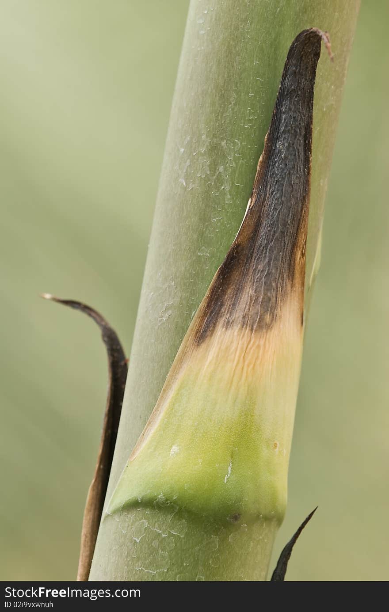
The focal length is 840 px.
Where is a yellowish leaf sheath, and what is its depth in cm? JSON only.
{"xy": [240, 344], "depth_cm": 15.4}
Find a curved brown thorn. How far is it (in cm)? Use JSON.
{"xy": [105, 435], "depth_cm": 18.5}
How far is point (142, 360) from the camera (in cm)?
16.8
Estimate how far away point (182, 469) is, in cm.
15.2
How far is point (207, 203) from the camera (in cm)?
16.1
